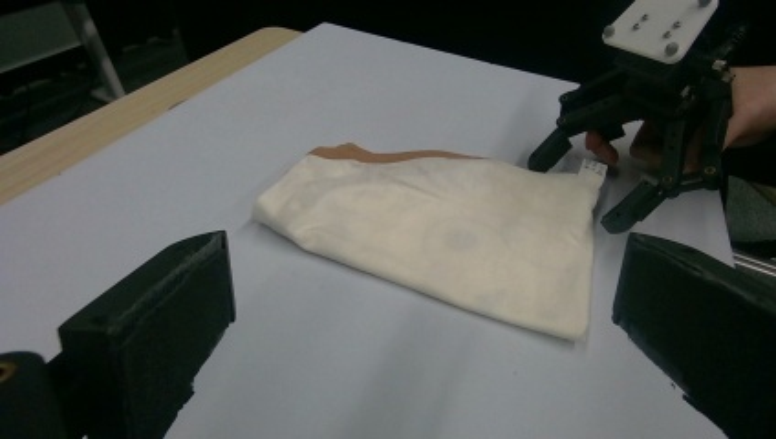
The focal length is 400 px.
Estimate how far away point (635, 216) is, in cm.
26.6
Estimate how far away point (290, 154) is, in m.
0.35
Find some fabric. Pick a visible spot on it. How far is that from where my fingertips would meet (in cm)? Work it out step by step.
Where the fingertips would meet: at (421, 246), depth ≈ 11.4 cm
Fabric: at (467, 227), depth ≈ 29.3 cm
Ahead = object depth - fingertip depth = 29.3 - 11.4 = 17.9 cm
Right of the fingertips ≈ 4.9 cm
Down from the fingertips ≈ -0.2 cm
Straight-line distance = sqrt(ahead^2 + right^2 + down^2) = sqrt(17.9^2 + 4.9^2 + (-0.2)^2) = 18.6 cm
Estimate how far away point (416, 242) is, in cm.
27.9
